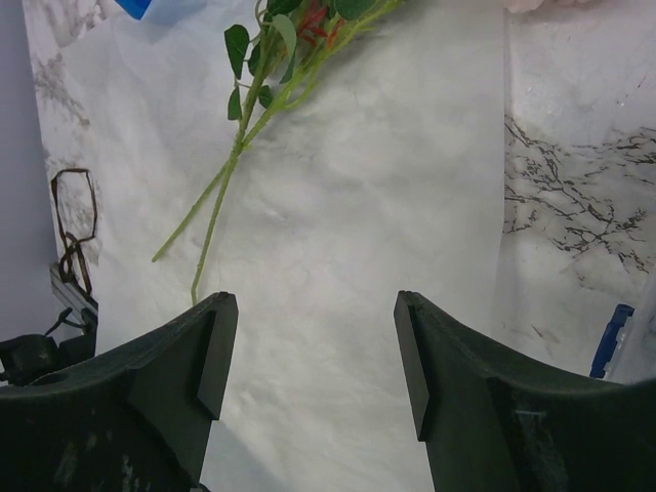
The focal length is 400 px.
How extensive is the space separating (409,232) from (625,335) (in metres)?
0.127

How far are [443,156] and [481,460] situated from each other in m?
0.185

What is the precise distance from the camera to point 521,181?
0.667 feet

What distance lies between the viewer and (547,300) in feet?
0.674

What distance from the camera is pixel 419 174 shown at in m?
0.240

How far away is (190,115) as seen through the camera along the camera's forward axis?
0.387 meters

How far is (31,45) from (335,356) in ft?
2.425

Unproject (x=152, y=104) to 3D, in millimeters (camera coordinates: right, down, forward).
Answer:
(-194, -157, 431)

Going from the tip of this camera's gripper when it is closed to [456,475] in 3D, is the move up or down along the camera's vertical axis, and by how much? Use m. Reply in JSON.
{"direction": "down", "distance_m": 0.028}

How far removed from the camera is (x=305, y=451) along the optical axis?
0.367 metres

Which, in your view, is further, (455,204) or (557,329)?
(455,204)

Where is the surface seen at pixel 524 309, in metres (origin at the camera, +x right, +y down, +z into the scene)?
(0.103, 0.032, 0.214)

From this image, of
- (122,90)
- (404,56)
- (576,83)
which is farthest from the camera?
(122,90)

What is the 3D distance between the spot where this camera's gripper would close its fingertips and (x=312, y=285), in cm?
17.0

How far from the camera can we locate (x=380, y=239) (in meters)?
0.267

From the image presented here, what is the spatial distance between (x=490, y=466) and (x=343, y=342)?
0.799 feet

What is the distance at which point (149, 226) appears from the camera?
49.1 cm

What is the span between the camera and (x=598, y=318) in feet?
0.630

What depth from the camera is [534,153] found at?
0.196m

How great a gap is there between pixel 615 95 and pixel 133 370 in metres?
0.207

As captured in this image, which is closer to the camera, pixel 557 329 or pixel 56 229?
pixel 557 329

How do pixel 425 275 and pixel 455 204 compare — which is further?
pixel 425 275

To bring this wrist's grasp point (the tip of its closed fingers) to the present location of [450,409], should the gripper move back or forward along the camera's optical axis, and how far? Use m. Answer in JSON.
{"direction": "back", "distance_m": 0.062}

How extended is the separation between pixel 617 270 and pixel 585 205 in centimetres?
3.3

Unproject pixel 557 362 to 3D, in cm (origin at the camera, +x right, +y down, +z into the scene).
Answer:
(11.8, 5.9, 20.8)

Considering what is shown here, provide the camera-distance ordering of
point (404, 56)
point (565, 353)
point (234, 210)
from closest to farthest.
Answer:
point (565, 353), point (404, 56), point (234, 210)

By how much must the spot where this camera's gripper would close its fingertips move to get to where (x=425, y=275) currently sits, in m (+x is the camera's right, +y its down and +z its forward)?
(0.065, -0.003, 0.101)
